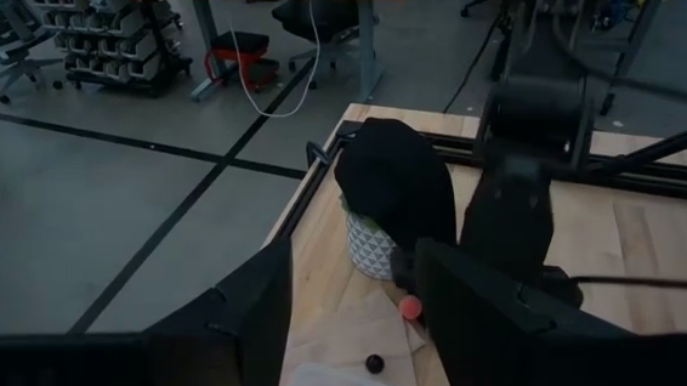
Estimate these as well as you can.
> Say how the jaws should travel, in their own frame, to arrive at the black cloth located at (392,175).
3 in to the right; 4 in down; 16 in forward
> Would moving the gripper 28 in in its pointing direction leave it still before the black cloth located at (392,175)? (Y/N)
N
